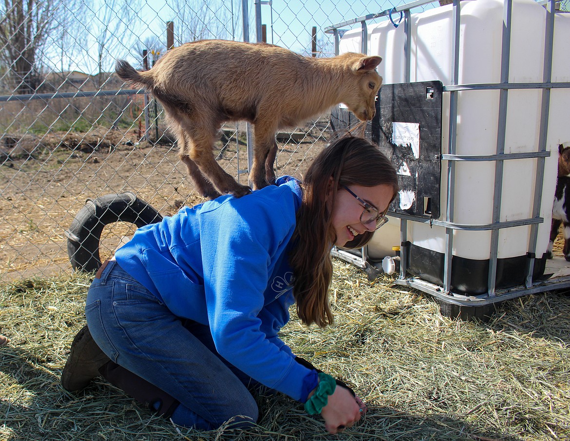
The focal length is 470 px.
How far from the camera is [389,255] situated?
146 inches

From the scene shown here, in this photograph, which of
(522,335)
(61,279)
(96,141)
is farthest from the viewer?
(96,141)

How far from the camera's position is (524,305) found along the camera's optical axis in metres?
3.08

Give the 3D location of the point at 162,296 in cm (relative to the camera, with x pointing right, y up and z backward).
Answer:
(-50, -31, -193)

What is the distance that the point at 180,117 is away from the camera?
2186mm

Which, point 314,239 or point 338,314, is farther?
point 338,314

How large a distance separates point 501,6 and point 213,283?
7.23 feet

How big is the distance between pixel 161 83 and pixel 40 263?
2945 millimetres

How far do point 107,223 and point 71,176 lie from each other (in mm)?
4354

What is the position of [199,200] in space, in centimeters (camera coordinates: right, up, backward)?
(-110, 25, -611)

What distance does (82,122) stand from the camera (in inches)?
424

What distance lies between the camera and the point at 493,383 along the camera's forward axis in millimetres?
2354

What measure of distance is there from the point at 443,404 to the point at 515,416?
308 mm

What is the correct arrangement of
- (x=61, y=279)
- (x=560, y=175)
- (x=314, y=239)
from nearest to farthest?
(x=314, y=239) → (x=61, y=279) → (x=560, y=175)

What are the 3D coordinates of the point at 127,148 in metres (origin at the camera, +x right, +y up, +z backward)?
(-3.18, 1.47, -9.58)

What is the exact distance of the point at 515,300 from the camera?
10.2 ft

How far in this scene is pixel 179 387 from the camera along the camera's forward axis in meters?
1.97

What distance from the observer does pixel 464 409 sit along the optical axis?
2.18 meters

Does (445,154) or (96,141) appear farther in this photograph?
(96,141)

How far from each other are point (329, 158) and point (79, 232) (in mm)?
2667

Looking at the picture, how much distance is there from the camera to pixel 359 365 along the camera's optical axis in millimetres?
2541

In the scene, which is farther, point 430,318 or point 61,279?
point 61,279

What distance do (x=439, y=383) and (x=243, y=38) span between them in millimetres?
2443
